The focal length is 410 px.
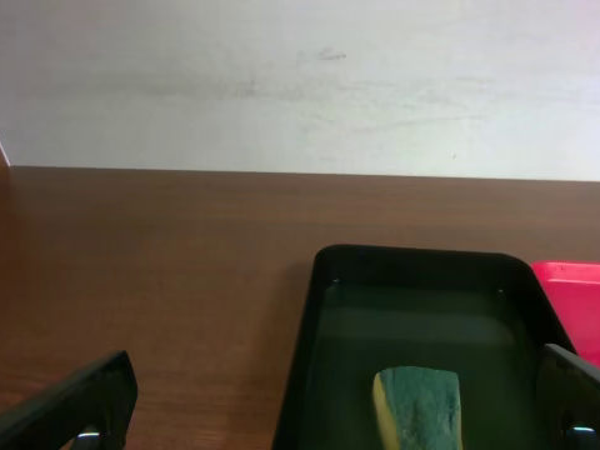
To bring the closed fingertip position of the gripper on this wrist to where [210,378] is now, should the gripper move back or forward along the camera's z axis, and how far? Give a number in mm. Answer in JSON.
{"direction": "forward", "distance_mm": 209}

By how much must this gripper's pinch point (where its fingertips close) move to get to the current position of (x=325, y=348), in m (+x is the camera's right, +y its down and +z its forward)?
(0.013, 0.063, 0.224)

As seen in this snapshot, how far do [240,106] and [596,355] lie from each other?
52.1 cm

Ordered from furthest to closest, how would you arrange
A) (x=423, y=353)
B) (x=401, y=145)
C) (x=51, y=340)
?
1. (x=401, y=145)
2. (x=51, y=340)
3. (x=423, y=353)

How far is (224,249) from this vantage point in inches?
17.86

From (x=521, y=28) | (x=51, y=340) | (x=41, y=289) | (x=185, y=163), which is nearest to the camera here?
(x=51, y=340)

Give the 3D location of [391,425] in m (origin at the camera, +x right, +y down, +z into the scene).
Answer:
(0.055, 0.119, 0.236)

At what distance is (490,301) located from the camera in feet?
1.16

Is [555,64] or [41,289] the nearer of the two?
[41,289]

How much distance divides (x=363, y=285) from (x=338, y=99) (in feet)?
1.00

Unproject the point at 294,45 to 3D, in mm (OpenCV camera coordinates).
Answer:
(-6, -242, 551)

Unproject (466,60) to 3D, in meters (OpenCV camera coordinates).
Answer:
(0.224, -0.220, 0.524)

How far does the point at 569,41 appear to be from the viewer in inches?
19.33

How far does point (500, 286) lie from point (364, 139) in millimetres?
318

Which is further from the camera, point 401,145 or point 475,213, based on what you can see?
point 401,145

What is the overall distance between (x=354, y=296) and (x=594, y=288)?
0.23 metres

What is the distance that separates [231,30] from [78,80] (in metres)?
0.24

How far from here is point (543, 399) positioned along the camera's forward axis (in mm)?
87

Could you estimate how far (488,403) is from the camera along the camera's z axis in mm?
266

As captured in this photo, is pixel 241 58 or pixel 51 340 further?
pixel 241 58

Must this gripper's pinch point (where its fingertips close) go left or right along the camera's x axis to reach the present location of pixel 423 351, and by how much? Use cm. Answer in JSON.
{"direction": "right", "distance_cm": 8.8}

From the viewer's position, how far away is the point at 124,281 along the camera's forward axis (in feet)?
1.35

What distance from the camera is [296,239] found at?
46.7 centimetres

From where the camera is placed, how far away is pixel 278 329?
1.128 feet

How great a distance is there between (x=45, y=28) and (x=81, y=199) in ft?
0.79

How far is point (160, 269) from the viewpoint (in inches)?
16.74

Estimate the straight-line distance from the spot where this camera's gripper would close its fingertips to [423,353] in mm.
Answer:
241
